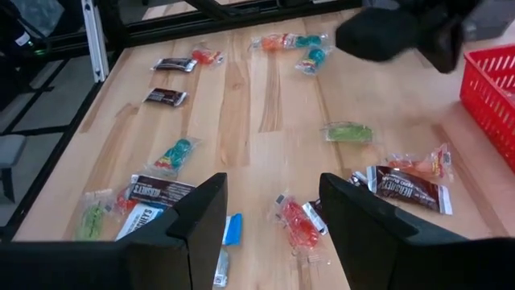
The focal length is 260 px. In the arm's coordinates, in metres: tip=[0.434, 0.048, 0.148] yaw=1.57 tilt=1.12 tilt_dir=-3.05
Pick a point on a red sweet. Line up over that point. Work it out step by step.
Red sweet: pixel (297, 219)
Spot straight below the gripper: (304, 285)
Gap right in the picture ~ 0.000 m
Gap up in the picture ~ 0.051 m
Picture right, in the arm's axes = (cos(yaw), sin(yaw)) = (cos(1.57), sin(1.57)) = (0.001, 1.000)
Picture up, in the arm's axes = (-sin(yaw), cos(yaw)) = (-1.000, 0.001)
Move = gap right * picture right + gap up * picture up = 0.000 * (0.001, 1.000) + 0.051 * (-1.000, 0.001) = (-0.051, 0.000) m
New position = tip + move = (0.434, 0.048) + (-0.051, 0.000) = (0.383, 0.048) m
Length of the move = sqrt((-0.051)**2 + 0.000**2) = 0.051 m
Lined up before the move (within 0.02 m)? 0.051 >= 0.02, so no
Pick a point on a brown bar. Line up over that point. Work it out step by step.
Brown bar: pixel (406, 187)
Spot straight below the gripper: (304, 285)
Gap right in the picture ~ 0.102 m
Gap up in the picture ~ 0.072 m
Picture right, in the arm's axes = (cos(yaw), sin(yaw)) = (cos(1.57), sin(1.57)) = (0.001, 1.000)
Picture up, in the arm's axes = (-sin(yaw), cos(yaw)) = (-1.000, 0.001)
Move = gap right * picture right + gap up * picture up = 0.102 * (0.001, 1.000) + 0.072 * (-1.000, 0.001) = (-0.072, 0.102) m
New position = tip + move = (0.434, 0.048) + (-0.072, 0.102) = (0.362, 0.150) m
Length of the move = sqrt((-0.072)**2 + 0.102**2) = 0.125 m
Lined up before the move (within 0.02 m)? 0.125 >= 0.02, so no
